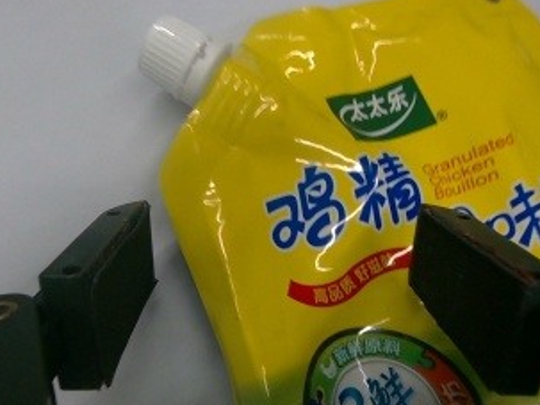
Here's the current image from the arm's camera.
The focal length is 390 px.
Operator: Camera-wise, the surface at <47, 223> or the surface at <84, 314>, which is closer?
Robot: The surface at <84, 314>.
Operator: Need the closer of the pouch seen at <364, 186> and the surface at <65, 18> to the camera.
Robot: The pouch seen at <364, 186>.
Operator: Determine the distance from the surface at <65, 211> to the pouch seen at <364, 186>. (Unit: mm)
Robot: 87 millimeters.
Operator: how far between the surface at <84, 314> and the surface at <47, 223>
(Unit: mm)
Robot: 59 millimeters.
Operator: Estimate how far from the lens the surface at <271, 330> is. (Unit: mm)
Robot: 94 millimeters.
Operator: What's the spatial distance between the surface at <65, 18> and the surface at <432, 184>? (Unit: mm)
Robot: 137 millimeters.
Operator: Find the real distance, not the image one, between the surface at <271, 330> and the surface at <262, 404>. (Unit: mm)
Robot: 17 millimeters.
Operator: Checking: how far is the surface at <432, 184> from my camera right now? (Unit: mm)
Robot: 119 millimeters.
